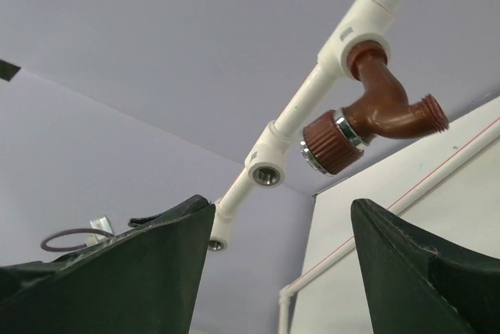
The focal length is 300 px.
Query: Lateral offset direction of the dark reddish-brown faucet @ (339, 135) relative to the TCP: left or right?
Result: right
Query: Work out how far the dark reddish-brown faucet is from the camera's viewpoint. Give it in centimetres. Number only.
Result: 18
